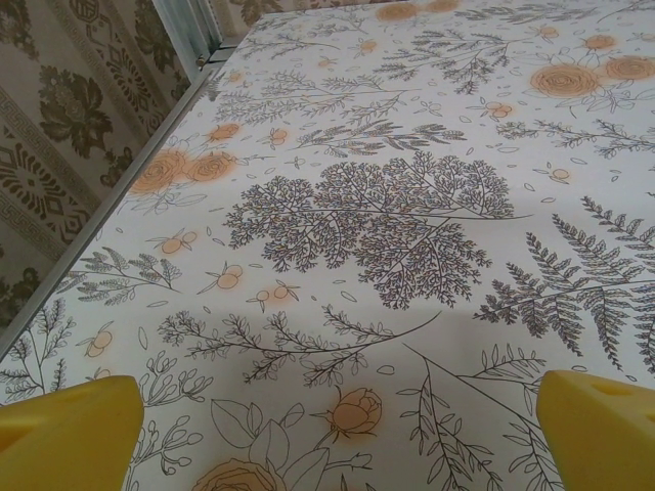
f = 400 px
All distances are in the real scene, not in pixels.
Q: What is the distance between pixel column 594, row 153 and pixel column 616, row 178, measured point to point?
A: 0.021 meters
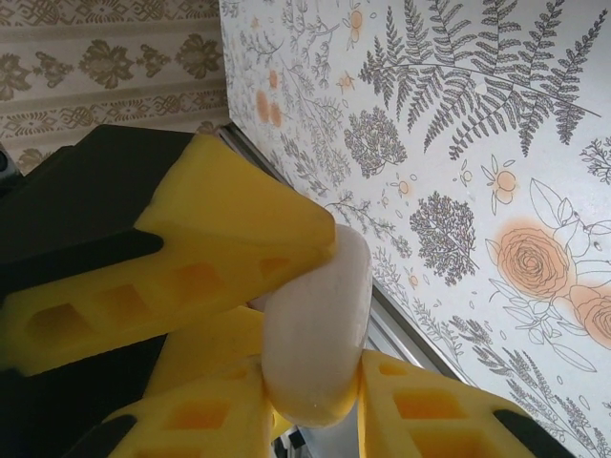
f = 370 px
Q: What is the distance between pixel column 252, row 343 and pixel column 365, row 162, measured point to point?
Options: 1.372 meters | 0.210 meters | 0.733 meters | 0.392 meters
A: 0.210 meters
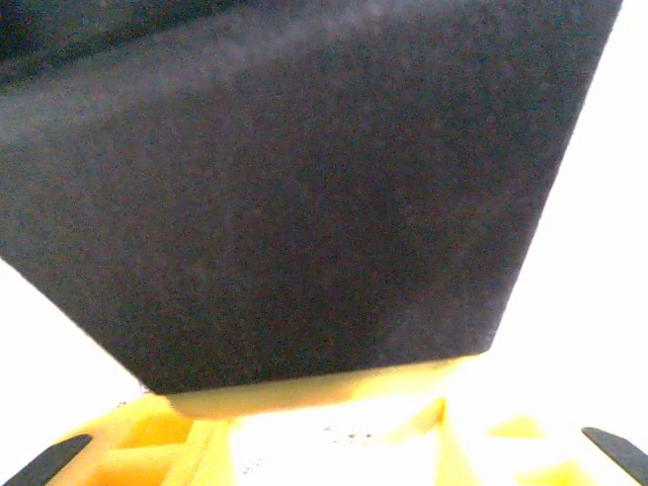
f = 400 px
Q: What is the distance between pixel column 30, row 365 and pixel column 46, row 437, measured point to point?
Options: 0.046 meters | 0.031 meters
A: 0.046 meters
